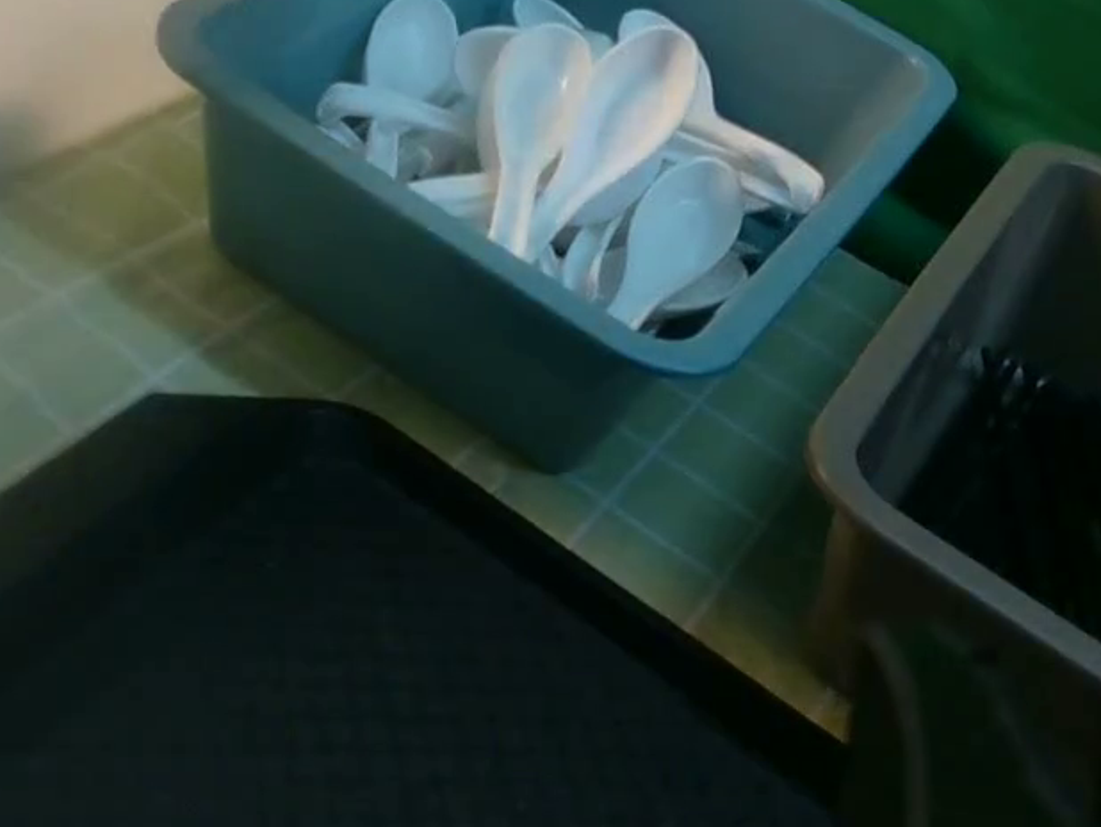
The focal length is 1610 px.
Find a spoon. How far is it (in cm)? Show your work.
Pixel: (685, 227)
Endpoints: (638, 203), (700, 274)
Size in pixels = sqrt((700 - 638)^2 + (274 - 203)^2) = 94 px
Physical size ≈ 3.8 cm
Depth = focal length * physical size / size in pixels = 1610 * 3.8 / 94 = 65.1 cm
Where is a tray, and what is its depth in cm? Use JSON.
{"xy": [241, 690], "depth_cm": 46.8}
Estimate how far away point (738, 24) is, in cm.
73.5
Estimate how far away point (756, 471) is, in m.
0.614
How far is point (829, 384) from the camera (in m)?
0.669
